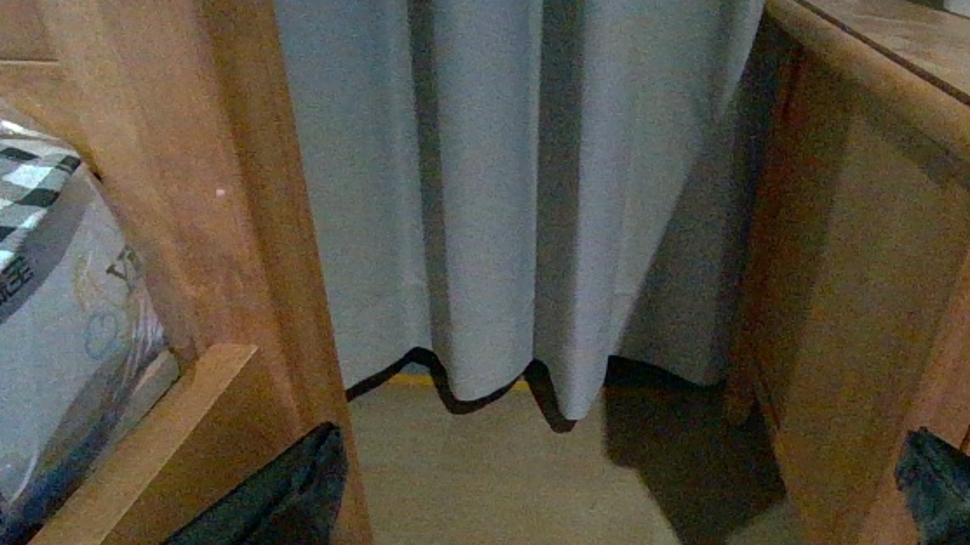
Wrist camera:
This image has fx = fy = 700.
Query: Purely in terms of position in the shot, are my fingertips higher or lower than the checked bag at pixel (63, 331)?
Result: The fingertips are lower in the shot.
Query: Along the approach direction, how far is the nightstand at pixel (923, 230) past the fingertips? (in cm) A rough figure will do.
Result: Approximately 27 centimeters.
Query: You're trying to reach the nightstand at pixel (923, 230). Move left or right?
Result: Going by the photo, right.
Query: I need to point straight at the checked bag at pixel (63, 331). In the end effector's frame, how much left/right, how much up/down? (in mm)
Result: The alignment correction needed for the checked bag at pixel (63, 331) in the tool frame is 193 millimeters to the left and 67 millimeters down.
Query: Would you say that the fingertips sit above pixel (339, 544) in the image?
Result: Yes.
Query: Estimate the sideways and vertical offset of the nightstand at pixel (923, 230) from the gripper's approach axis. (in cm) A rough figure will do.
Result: To line the gripper up with the nightstand at pixel (923, 230) in its own frame, it should move 19 centimeters to the right and 8 centimeters down.
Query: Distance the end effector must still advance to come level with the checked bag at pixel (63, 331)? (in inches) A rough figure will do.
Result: 6 inches more.
